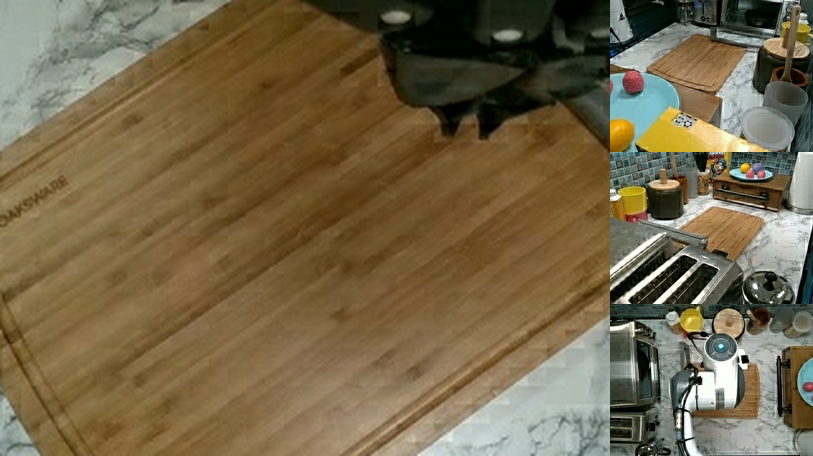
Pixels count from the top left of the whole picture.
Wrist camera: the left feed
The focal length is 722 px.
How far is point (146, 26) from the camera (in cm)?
47.4
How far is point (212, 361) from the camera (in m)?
0.419
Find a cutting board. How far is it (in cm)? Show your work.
Pixel: (303, 288)
Edge pixels: (151, 54), (434, 439)
Size in the image = √((434 - 151)² + (439 - 54)²) = 478 px
Actual size ≈ 29.6 cm
Depth = focal length × actual size / size in the image = 722 × 29.6 / 478 = 44.7 cm
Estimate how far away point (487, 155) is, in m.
0.434
